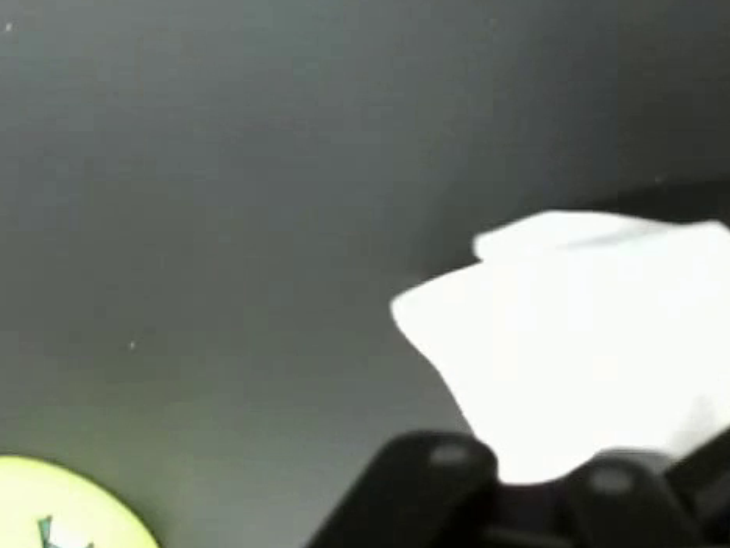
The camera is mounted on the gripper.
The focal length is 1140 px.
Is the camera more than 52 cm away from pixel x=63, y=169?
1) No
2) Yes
1) No
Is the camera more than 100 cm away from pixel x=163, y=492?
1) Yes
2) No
2) No
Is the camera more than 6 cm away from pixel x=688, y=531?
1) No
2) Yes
2) Yes
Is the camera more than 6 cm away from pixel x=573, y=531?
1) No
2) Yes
2) Yes
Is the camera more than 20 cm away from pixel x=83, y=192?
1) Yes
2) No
1) Yes
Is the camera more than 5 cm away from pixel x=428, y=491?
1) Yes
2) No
1) Yes
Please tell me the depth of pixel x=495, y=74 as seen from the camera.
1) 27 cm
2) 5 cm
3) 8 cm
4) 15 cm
1) 27 cm
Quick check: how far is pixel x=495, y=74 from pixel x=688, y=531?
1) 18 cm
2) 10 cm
1) 18 cm
